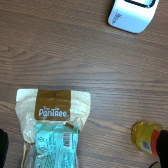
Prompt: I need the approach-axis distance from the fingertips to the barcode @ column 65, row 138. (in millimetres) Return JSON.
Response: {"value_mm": 129}

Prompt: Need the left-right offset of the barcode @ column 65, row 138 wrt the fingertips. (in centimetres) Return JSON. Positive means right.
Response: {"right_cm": -2.3}

